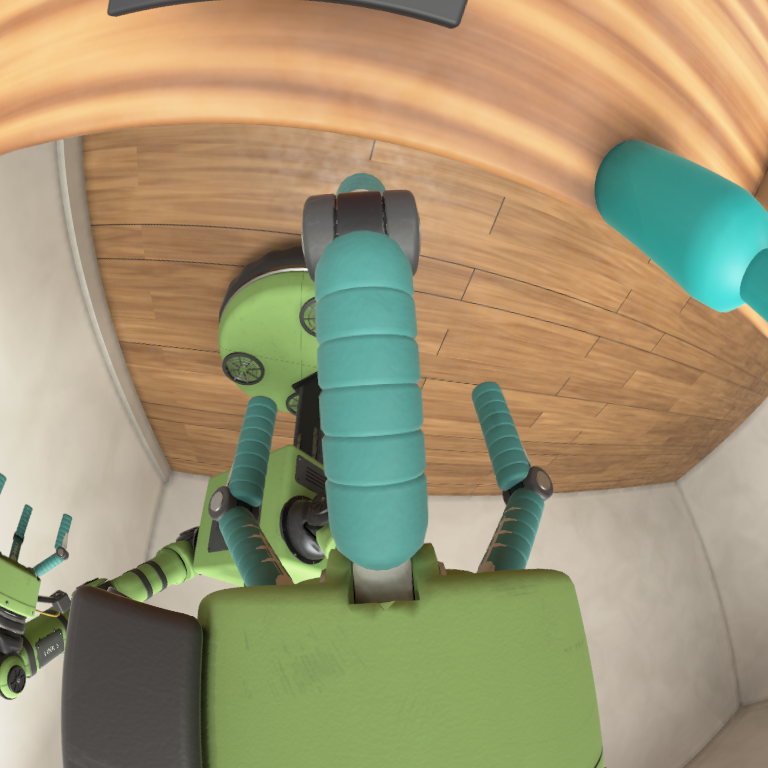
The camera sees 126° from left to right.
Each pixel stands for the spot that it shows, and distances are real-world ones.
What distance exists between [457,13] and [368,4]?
3.6cm

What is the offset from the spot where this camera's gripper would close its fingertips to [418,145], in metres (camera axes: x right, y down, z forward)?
(0.027, -0.135, 0.051)

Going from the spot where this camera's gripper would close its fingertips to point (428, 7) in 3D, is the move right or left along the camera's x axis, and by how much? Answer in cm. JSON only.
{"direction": "right", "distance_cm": 2.3}

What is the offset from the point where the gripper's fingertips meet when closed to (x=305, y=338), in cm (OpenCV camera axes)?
(-21.1, -11.1, 81.3)

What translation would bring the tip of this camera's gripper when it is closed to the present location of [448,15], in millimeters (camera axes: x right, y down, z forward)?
(31, -133, -49)

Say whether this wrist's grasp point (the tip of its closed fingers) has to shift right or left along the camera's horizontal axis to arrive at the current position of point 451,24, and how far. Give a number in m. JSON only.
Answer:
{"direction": "right", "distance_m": 0.032}

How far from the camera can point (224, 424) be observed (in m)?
1.588

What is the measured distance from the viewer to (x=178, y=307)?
3.576 feet

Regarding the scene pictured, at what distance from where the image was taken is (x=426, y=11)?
8.1cm

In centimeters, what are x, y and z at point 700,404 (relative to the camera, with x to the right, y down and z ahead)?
(230.5, 14.9, 181.3)

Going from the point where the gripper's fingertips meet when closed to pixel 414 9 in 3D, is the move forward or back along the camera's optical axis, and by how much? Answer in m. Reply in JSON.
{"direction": "back", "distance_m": 0.051}

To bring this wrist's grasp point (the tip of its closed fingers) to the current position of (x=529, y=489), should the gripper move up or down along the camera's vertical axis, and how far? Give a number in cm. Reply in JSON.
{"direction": "down", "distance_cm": 5.2}

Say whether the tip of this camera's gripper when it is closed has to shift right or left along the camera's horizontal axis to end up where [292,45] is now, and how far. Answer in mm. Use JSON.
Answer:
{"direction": "left", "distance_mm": 47}

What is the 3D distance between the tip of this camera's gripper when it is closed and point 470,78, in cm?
17.8

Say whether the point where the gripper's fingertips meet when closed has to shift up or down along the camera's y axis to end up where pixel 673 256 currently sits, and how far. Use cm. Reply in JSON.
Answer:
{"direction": "up", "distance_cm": 5.8}

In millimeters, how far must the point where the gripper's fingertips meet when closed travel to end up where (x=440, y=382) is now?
1353

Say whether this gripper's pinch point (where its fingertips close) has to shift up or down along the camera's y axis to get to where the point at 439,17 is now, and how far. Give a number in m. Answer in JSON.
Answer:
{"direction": "up", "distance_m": 0.132}

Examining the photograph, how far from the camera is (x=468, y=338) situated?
50.93 inches
